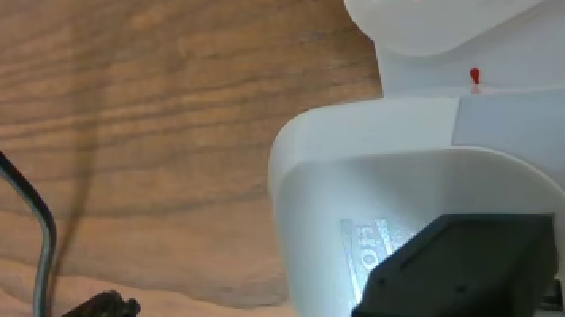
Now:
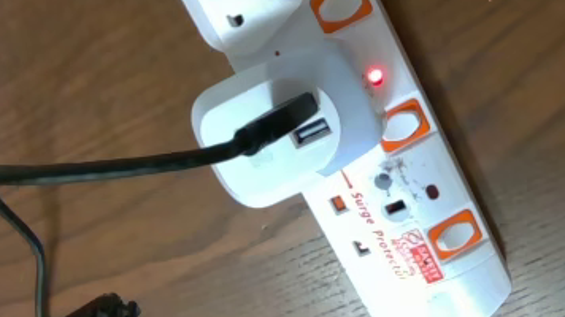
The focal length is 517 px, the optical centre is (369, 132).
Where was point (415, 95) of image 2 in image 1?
out of view
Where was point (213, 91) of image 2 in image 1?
[331, 118]
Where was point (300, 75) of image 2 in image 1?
[534, 158]
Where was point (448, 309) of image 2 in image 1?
out of view
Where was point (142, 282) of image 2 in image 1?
[162, 311]
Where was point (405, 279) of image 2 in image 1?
out of view
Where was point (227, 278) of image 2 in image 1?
out of view
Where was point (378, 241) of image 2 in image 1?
out of view
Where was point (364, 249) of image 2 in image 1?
out of view
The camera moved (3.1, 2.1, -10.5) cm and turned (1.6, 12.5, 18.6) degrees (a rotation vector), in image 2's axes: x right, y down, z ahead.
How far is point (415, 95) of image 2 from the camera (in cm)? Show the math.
Same point in image 1: out of view, so can't triangulate
Depth by eye ≈ 21.4 cm
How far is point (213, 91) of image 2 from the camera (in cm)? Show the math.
Same point in image 1: (331, 118)
Lens distortion: small
Without the rotation = (331, 118) rotated by (-1.6, -12.5, -18.6) degrees = (216, 164)
Shift in y = 164 − 91 = 73 px
Pixels from centre = 164 − 132 = 32 px
Depth = (focal length × move down − pixels from centre × move ahead) ÷ shift = (517 × 2.1 − 32 × (-10.5)) ÷ 73 = (1085.7 − (-336)) ÷ 73 = 1421.7 ÷ 73 = 19.5 cm
